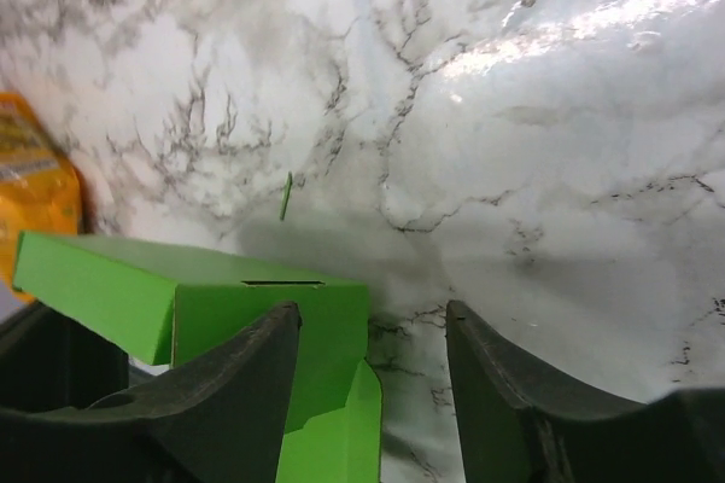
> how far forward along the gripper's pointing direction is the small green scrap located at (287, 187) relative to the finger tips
Still 3.5 in.
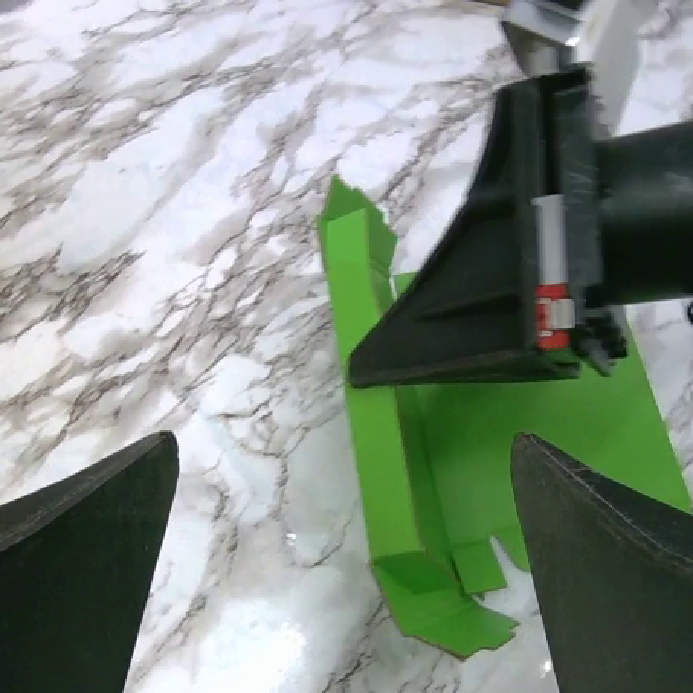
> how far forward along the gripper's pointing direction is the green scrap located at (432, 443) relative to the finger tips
Still 3.7 in.
